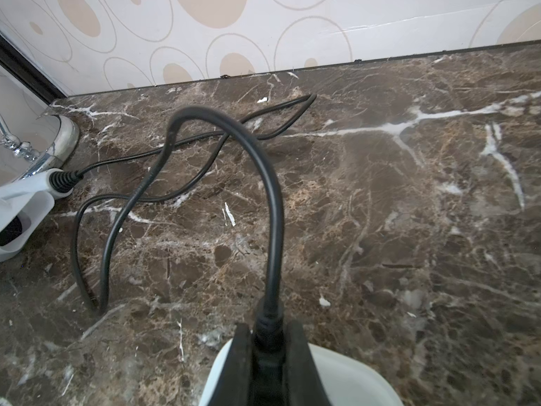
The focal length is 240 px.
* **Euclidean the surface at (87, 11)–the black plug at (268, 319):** 0.480 m
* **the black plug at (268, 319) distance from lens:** 0.081 m
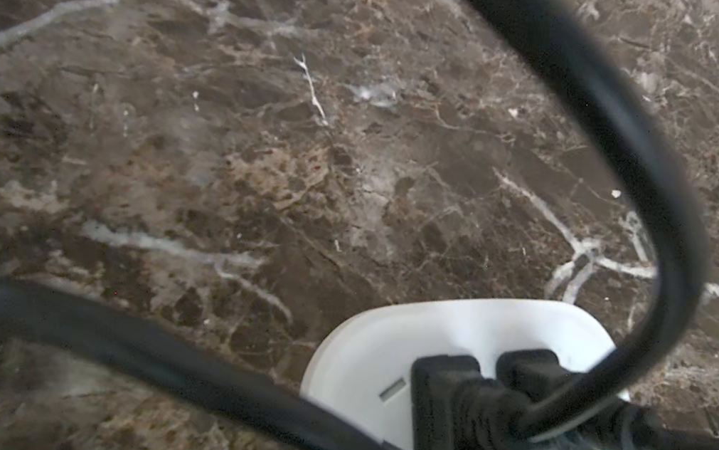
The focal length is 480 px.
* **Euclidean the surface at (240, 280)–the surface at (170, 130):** 0.049 m
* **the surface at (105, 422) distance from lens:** 0.140 m
